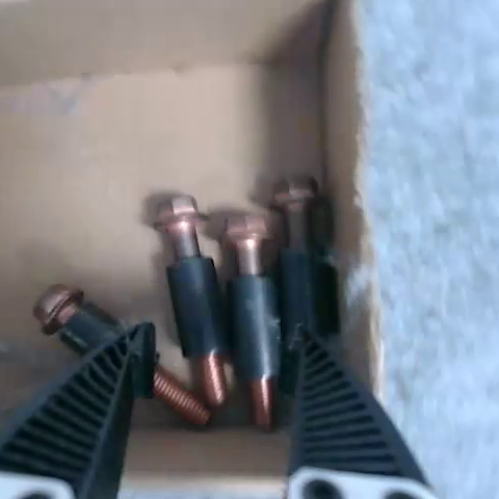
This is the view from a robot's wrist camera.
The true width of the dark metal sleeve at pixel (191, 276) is 17mm.
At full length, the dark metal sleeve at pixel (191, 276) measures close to 34mm.
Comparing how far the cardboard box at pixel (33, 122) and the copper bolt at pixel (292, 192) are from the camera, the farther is the cardboard box.
